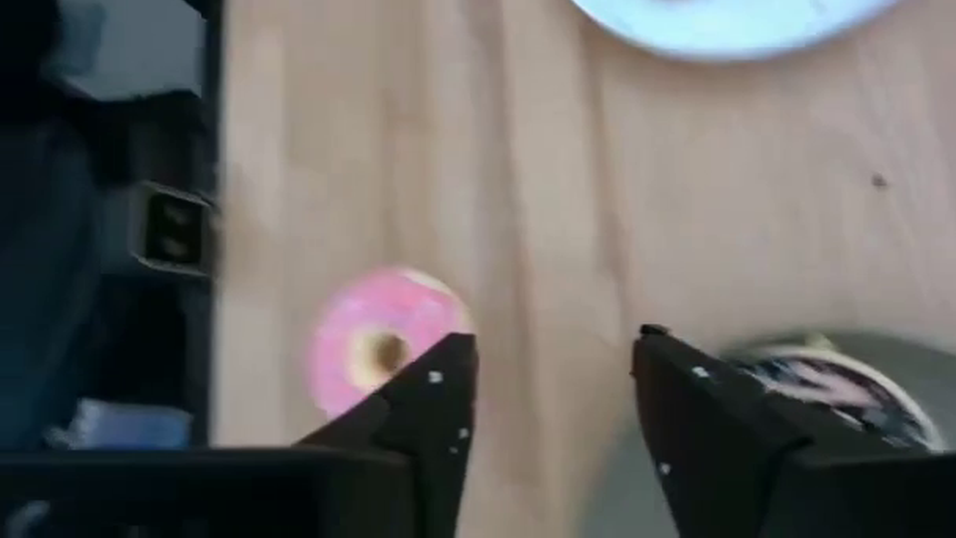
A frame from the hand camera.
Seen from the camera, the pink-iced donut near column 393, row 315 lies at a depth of 9.3 inches.
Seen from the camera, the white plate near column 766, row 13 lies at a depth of 9.3 inches.
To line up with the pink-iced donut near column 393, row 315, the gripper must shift left.
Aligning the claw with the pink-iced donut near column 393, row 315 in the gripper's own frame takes 2.4 inches to the left and 2.1 inches down.
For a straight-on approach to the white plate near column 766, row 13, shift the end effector 4.4 inches to the right and 3.1 inches up.
